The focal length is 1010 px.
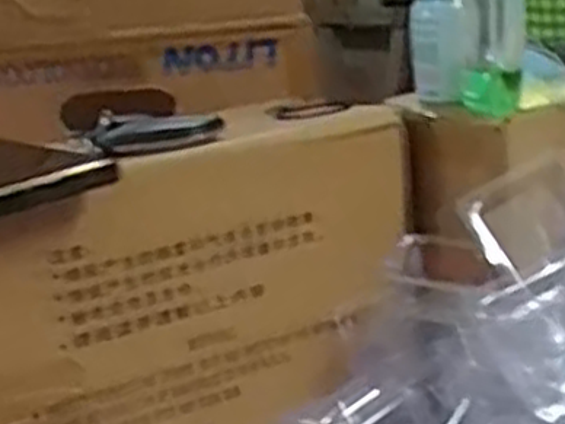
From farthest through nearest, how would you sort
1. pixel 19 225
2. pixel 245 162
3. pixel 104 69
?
pixel 104 69 → pixel 245 162 → pixel 19 225

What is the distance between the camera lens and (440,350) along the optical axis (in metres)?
0.53

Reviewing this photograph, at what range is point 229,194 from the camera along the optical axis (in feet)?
1.81

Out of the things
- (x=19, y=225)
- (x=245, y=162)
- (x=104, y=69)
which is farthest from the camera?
(x=104, y=69)

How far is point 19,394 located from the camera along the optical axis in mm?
525

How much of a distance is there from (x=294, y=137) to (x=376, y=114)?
57mm

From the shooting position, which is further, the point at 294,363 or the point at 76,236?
the point at 294,363

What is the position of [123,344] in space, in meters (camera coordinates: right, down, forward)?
(-0.086, 0.071, 0.543)

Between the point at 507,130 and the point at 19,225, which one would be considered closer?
the point at 19,225

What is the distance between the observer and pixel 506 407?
49.1cm

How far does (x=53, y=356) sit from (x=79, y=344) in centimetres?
1.5

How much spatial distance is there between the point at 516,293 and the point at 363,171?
0.12 meters

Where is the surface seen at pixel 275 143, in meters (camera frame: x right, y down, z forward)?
(-0.004, -0.038, 0.568)

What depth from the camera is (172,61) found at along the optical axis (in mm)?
784

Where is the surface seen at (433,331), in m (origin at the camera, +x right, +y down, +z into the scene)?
(0.080, 0.063, 0.535)

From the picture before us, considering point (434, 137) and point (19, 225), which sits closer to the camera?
point (19, 225)

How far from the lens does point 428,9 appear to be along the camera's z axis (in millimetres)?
631

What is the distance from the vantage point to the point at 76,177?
49.1 cm

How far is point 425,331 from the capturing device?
1.762 ft

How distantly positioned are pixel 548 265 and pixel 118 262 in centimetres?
22.6

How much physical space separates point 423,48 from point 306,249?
5.82 inches

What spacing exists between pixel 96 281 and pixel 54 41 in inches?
14.05

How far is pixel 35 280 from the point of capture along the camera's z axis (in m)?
0.51
